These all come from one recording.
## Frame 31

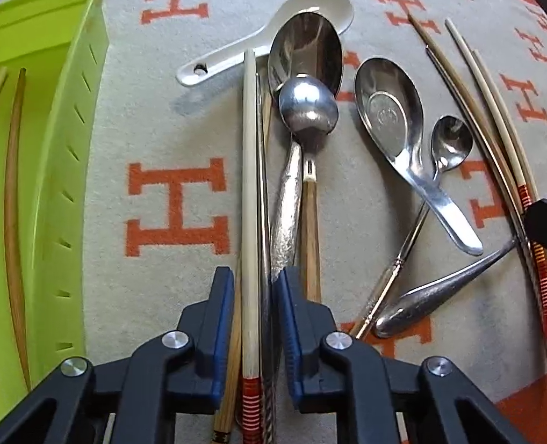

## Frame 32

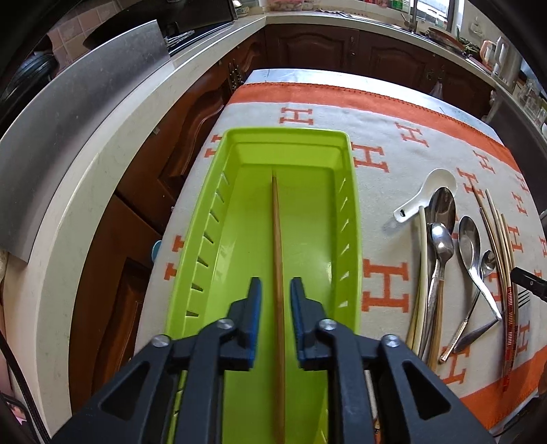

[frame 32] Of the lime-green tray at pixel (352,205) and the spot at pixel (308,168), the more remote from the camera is the spot at pixel (308,168).
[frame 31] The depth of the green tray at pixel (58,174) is 0.11 m.
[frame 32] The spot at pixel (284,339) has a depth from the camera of 0.15 m.
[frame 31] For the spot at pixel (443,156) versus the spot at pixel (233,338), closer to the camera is the spot at pixel (233,338).
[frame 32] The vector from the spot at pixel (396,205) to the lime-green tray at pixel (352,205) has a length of 0.08 m.
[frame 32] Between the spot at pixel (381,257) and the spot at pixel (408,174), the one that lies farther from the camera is the spot at pixel (408,174).
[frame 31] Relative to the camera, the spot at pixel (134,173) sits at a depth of 0.15 m.
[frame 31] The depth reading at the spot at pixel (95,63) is 0.15 m.
